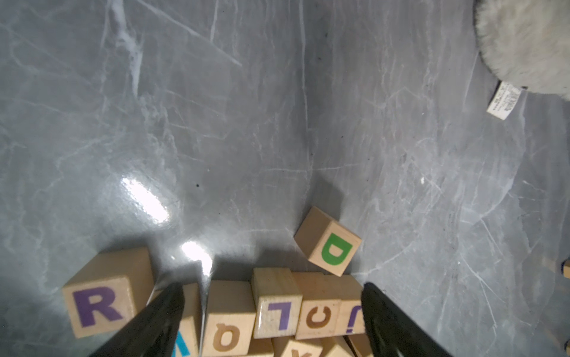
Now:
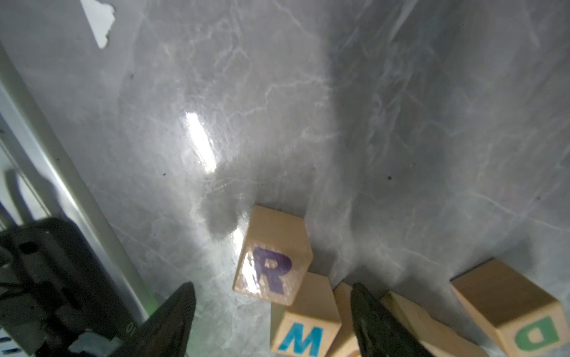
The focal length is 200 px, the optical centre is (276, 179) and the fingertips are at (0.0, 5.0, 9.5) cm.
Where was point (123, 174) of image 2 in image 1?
out of view
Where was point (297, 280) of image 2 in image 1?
[127, 301]
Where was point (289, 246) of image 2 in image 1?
[104, 278]
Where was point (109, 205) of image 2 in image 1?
out of view
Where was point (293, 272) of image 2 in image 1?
[119, 296]
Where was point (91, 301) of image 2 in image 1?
out of view
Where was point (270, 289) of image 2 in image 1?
[108, 320]
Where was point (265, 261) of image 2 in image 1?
[89, 299]
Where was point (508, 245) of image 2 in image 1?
[316, 192]
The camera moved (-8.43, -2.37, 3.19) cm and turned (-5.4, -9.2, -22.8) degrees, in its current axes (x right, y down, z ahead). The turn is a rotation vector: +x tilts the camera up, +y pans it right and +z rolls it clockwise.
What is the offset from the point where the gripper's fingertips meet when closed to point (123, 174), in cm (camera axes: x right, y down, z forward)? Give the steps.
Same point in image 1: out of view, so can't triangulate
Depth: about 10.4 cm
Right of the camera = (x - centre x) * depth / focal length = (123 - 276) * 10.4 / 200 = -8.0 cm
Down from the camera = (y - centre y) * depth / focal length = (174 - 179) * 10.4 / 200 = -0.3 cm
From the fingertips = (right, down, depth) - fingertips = (-8.0, -0.3, 10.4) - (0.0, 5.0, 9.5) = (-8.0, -5.3, 0.9) cm
Would closing now pinch that exact spot? no
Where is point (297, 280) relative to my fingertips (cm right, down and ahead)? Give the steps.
Same point in image 1: (127, 301)
Lens distortion: small
Corrected for the turn = (127, 301) rotated by (5.4, 9.2, 22.8) degrees = (149, 215)
Parallax in x = 149 - 297 = -148 px
Pixels from centre = 149 - 276 = -127 px
Depth = (focal length * move right - pixels from centre * move ahead) / parallax = (200 * (-8.43) - (-127) * 3.19) / (-148) = (-1686 - (-405.13)) / (-148) = -1280.87 / (-148) = 8.7 cm
Right of the camera: about 0.9 cm
Down from the camera: about 4.1 cm
From the fingertips = (right, down, depth) - fingertips = (0.9, 4.1, 8.7) - (0.0, 5.0, 9.5) = (0.9, -0.9, -0.8) cm
Would closing now pinch that exact spot? maybe
